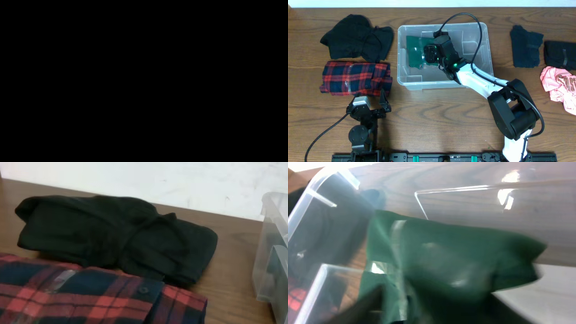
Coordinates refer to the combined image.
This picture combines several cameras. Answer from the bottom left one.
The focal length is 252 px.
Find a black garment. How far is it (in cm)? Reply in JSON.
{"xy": [115, 235], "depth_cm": 34.8}
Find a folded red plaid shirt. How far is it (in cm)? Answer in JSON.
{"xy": [46, 311], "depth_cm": 22.1}
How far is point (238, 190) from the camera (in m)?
0.575
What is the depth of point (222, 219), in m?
0.594
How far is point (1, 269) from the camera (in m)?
0.273
